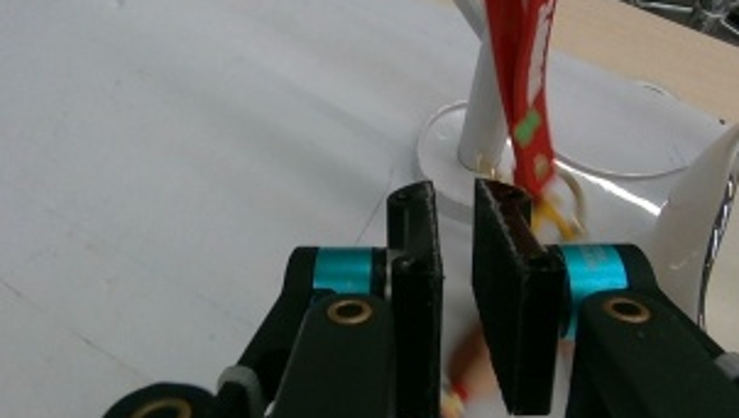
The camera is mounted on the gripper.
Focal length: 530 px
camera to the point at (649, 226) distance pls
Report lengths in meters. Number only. 0.224
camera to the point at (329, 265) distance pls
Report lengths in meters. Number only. 0.086
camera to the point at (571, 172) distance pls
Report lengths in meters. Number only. 0.238
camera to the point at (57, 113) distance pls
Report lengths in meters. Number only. 0.270
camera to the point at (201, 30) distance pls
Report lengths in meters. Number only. 0.295
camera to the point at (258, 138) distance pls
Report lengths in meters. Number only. 0.262
